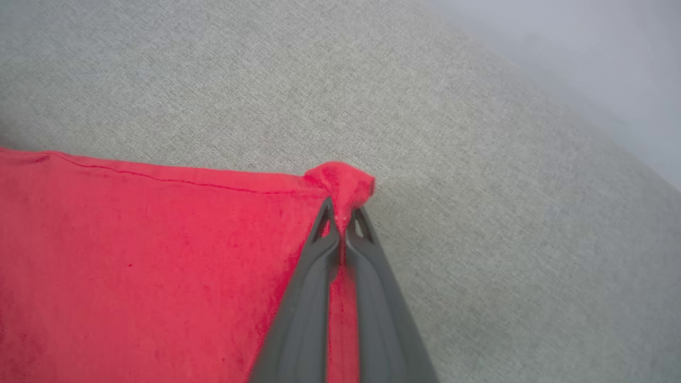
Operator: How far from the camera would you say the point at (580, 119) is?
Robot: 21.8 cm.
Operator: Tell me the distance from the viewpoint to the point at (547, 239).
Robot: 18.1 cm.
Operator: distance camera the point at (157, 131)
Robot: 17.6 cm.
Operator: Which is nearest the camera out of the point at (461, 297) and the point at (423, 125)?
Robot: The point at (461, 297).
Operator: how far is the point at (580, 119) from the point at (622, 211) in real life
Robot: 8.4 cm.
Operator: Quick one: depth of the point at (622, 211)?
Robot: 19.7 cm.
